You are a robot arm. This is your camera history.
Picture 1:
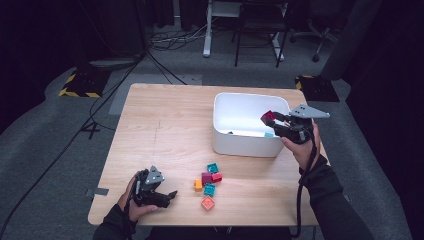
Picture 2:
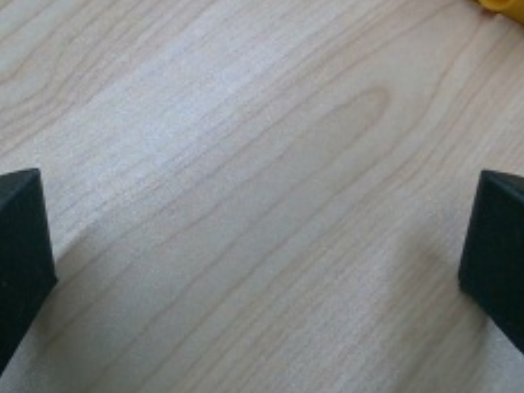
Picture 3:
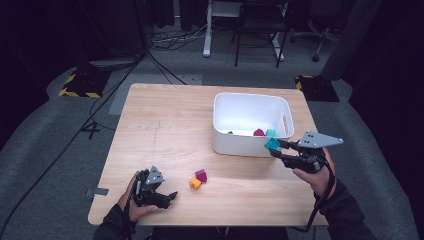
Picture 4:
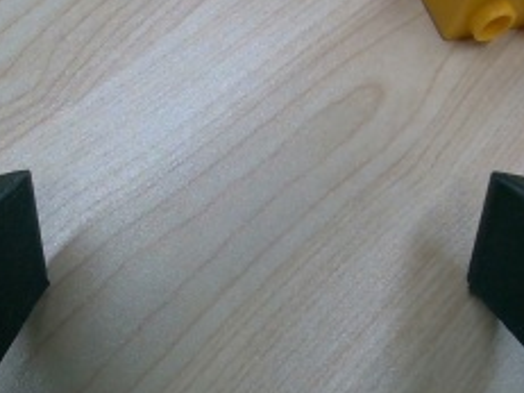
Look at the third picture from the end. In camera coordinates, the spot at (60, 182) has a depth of 10 centimetres.
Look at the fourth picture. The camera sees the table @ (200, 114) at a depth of 11 centimetres.
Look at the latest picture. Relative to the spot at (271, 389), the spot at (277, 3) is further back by 4 centimetres.
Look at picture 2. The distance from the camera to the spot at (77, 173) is 11 centimetres.
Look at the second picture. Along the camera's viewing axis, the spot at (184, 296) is 10 centimetres out.
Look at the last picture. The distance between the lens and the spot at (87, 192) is 10 centimetres.
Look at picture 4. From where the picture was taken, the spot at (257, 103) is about 12 centimetres away.
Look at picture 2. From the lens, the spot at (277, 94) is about 12 centimetres away.
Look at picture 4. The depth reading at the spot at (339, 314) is 10 centimetres.
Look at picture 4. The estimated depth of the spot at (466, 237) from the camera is 11 centimetres.
